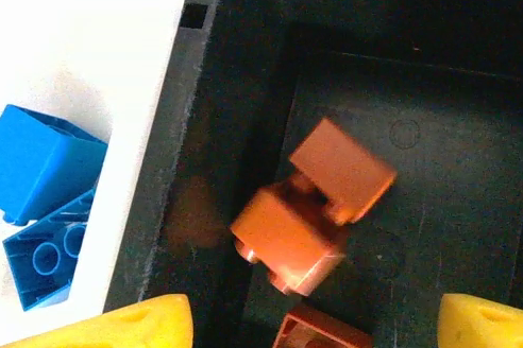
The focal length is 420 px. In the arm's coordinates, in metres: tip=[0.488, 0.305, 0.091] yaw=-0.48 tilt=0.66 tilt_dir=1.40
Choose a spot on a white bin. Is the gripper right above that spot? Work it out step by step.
White bin: pixel (78, 4)
Going straight down, the gripper lands at: (356, 280)
Gap right in the image: about -0.141 m
Gap up in the image: about 0.135 m
Image right, in the arm's axes = (cos(yaw), sin(yaw)) = (cos(-0.48), sin(-0.48)) = (0.887, -0.462)
Image up, in the arm's axes = (-sin(yaw), cos(yaw)) = (0.462, 0.887)
Move = gap right * image right + gap up * image up = -0.141 * (0.887, -0.462) + 0.135 * (0.462, 0.887) = (-0.063, 0.185) m
Goal = tip + move = (0.488, 0.305) + (-0.063, 0.185) = (0.425, 0.490) m
Distance to move = sqrt((-0.063)^2 + 0.185^2) = 0.195 m
Lined up (within 0.02 m)? 0.195 >= 0.02, so no
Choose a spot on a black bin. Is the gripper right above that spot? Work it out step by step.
Black bin: pixel (258, 27)
Going straight down, the gripper lands at: (356, 280)
Gap right in the image: about -0.022 m
Gap up in the image: about 0.081 m
Image right, in the arm's axes = (cos(yaw), sin(yaw)) = (cos(-0.48), sin(-0.48)) = (0.887, -0.462)
Image up, in the arm's axes = (-sin(yaw), cos(yaw)) = (0.462, 0.887)
Move = gap right * image right + gap up * image up = -0.022 * (0.887, -0.462) + 0.081 * (0.462, 0.887) = (0.018, 0.082) m
Goal = tip + move = (0.488, 0.305) + (0.018, 0.082) = (0.506, 0.387) m
Distance to move = sqrt(0.018^2 + 0.082^2) = 0.084 m
Lined up (within 0.02 m)? 0.084 >= 0.02, so no
